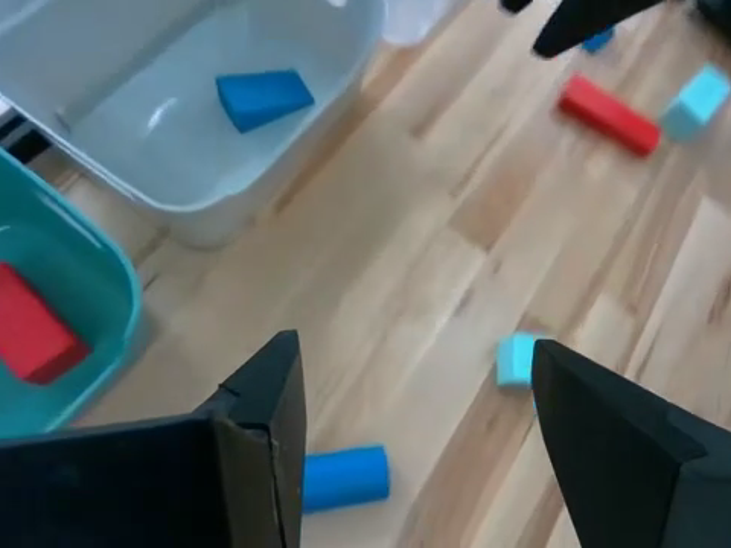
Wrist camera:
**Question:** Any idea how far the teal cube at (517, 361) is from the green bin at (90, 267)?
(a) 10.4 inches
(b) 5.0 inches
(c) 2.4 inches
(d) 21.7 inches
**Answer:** a

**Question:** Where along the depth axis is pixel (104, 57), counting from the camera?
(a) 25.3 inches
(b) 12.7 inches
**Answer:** b

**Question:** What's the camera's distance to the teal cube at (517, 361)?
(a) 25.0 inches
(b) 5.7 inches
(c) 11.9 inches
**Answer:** c

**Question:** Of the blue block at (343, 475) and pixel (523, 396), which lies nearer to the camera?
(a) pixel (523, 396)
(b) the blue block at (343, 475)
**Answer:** b

